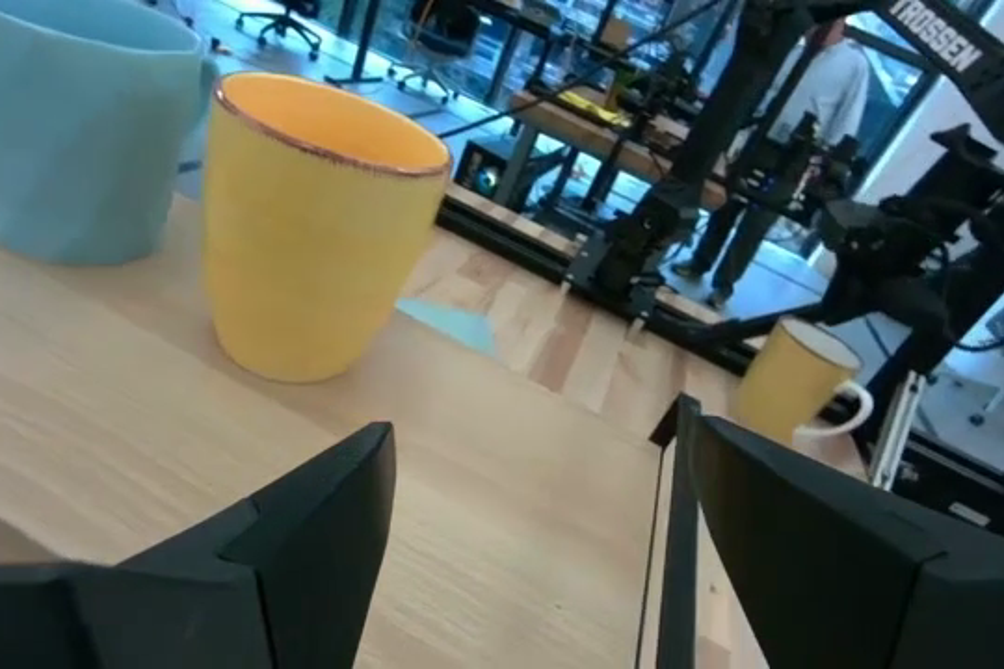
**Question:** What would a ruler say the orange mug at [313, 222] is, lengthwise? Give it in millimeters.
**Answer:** It's 122mm long.

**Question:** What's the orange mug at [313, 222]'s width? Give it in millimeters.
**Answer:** It measures about 78mm.

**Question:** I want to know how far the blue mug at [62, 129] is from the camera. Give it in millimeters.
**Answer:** It's roughly 223mm from the lens.

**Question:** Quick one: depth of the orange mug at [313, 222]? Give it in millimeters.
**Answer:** I'd say 198mm.

